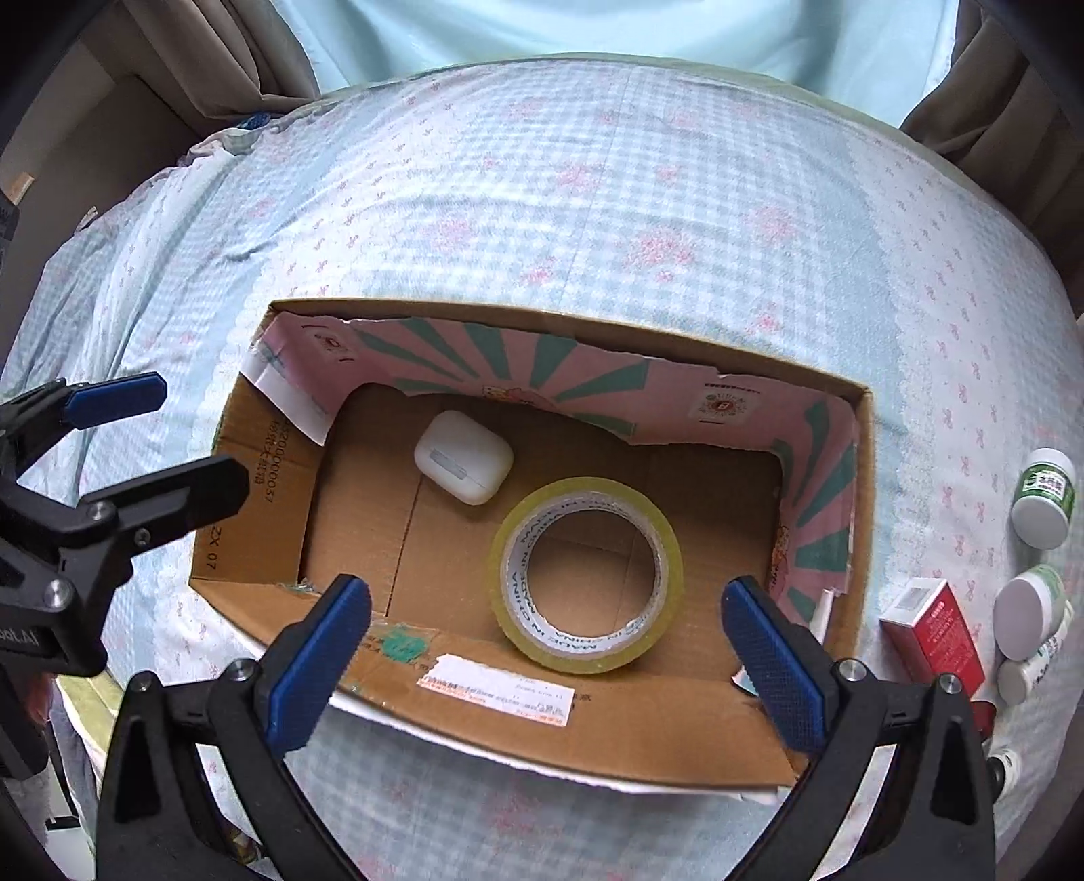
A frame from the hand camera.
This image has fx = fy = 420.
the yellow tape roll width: 9.4 centimeters
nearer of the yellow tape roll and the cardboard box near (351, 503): the yellow tape roll
